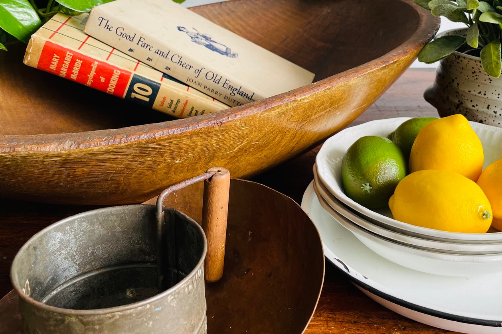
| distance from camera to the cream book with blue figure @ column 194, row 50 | 65.7 cm |
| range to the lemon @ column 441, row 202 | 46.1 cm |
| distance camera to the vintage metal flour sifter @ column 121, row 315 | 34.6 cm |
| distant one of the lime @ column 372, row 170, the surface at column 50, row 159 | the lime @ column 372, row 170 |
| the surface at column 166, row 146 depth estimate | 46.5 cm |
